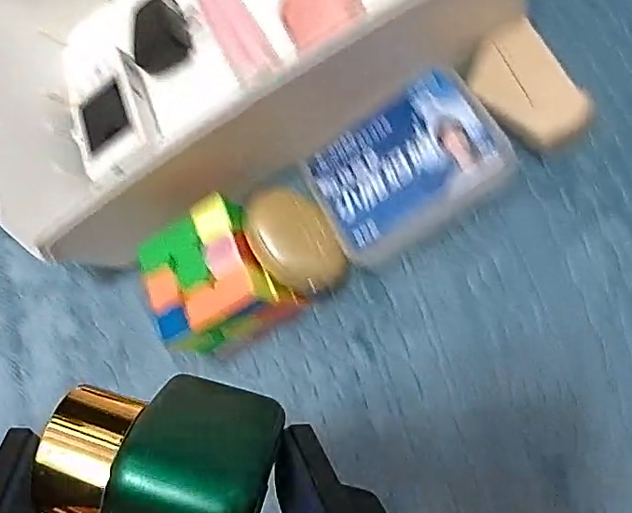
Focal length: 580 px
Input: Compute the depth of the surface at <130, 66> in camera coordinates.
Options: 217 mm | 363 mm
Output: 363 mm
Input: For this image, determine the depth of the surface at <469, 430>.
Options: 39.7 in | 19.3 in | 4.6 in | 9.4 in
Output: 9.4 in
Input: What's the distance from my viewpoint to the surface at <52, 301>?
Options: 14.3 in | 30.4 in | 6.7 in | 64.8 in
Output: 14.3 in
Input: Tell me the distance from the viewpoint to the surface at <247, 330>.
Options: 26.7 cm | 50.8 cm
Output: 26.7 cm
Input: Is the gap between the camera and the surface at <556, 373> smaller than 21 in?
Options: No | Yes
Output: Yes
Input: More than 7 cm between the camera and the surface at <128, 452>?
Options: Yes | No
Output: Yes
